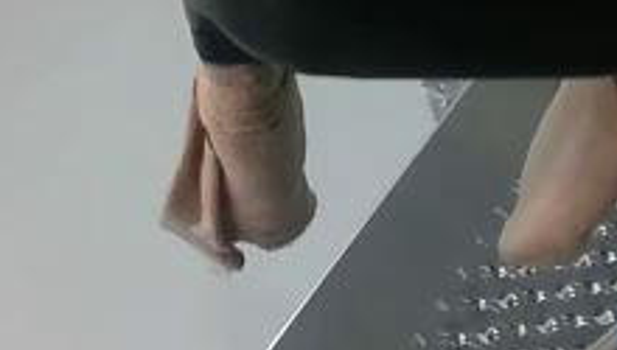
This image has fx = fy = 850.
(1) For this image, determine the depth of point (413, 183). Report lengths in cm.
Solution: 40.3 centimetres
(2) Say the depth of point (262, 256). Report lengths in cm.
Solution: 37.5 centimetres
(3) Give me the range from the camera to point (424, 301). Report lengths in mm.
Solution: 371 millimetres
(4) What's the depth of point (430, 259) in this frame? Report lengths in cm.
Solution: 38.2 centimetres
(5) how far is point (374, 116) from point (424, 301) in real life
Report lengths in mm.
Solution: 102 millimetres
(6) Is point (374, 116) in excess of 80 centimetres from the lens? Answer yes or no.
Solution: No
